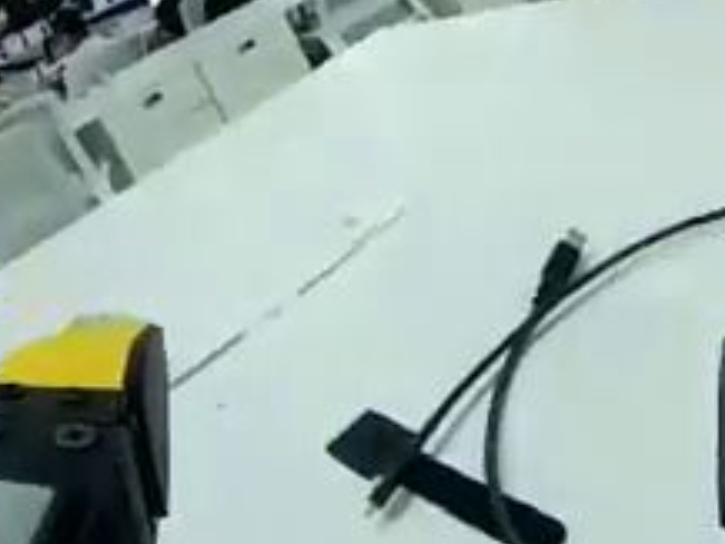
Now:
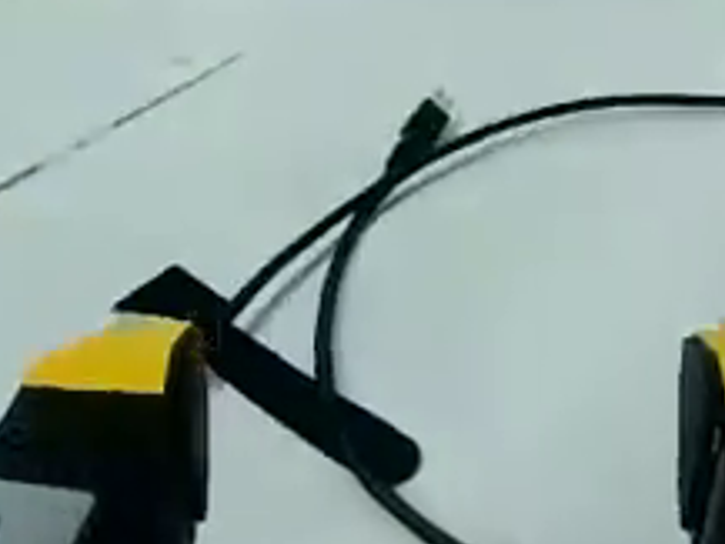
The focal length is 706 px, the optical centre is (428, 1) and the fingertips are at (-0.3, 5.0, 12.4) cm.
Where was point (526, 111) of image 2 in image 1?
[647, 235]
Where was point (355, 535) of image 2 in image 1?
out of view
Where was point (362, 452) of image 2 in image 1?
[523, 535]
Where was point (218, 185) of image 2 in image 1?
[401, 336]
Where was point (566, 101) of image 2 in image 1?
[681, 221]
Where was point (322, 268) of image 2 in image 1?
[487, 396]
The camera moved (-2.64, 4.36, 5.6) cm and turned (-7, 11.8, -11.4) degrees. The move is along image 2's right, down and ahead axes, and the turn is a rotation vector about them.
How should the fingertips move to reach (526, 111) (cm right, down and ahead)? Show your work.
Same point in image 1: (647, 235)
Lens distortion: too large to triangulate
Depth by eye ~ 33.5 cm
Right of the camera = (x - centre x) * depth / focal length = (526 - 428) * 33.5 / 706 = 4.7 cm
Down from the camera = (y - centre y) * depth / focal length = (111 - 1) * 33.5 / 706 = 5.2 cm
Offset = (right, down, depth) - fingertips = (4.7, 5.2, 33.5) - (-0.3, 5.0, 12.4) = (5.0, 0.2, 21.1) cm
Would closing now pinch that exact spot? no
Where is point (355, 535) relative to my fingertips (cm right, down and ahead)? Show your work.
Same point in image 1: out of view, so can't triangulate
Depth by eye ~ 15.0 cm
Right of the camera ~ -2.0 cm
Down from the camera ~ 14.5 cm
Offset = (right, down, depth) - fingertips = (-2.0, 14.5, 15.0) - (-0.3, 5.0, 12.4) = (-1.7, 9.5, 2.6) cm
Would closing now pinch that exact spot? no
